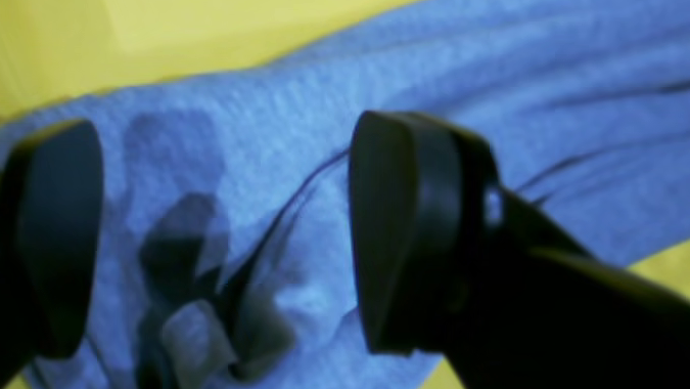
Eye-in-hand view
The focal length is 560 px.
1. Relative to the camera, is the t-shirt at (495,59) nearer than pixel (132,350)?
no
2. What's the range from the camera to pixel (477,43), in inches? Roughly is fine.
about 10 inches
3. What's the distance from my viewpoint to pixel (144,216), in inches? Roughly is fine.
about 7 inches
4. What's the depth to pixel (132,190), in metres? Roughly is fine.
about 0.18 metres
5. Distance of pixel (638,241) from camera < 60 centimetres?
yes
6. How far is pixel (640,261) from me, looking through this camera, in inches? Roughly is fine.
about 13 inches
